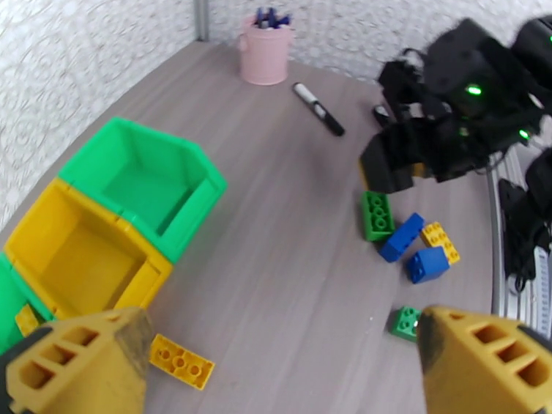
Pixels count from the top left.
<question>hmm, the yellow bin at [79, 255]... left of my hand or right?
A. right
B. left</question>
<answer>B</answer>
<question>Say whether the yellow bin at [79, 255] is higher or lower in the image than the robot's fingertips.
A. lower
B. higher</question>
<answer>B</answer>
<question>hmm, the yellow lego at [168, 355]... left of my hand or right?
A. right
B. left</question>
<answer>B</answer>
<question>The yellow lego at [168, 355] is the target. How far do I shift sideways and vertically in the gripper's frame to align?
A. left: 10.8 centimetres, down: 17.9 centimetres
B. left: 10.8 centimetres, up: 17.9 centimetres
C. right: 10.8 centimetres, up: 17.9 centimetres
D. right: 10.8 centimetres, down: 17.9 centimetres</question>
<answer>A</answer>
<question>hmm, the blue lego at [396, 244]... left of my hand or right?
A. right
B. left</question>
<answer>A</answer>
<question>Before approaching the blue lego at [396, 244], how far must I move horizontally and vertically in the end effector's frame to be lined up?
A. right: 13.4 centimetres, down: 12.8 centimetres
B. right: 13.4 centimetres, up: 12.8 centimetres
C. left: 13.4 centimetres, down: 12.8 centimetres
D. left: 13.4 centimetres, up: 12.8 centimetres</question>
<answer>A</answer>
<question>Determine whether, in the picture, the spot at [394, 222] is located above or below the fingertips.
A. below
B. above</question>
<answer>B</answer>
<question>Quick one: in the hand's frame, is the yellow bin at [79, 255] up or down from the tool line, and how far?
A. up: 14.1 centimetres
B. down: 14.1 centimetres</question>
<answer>B</answer>
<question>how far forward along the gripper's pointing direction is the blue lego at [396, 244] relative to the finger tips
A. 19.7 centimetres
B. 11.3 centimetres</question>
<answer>A</answer>
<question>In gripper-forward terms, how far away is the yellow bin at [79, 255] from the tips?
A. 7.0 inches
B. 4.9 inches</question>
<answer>A</answer>
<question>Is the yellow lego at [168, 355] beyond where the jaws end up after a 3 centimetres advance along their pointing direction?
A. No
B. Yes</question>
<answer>B</answer>
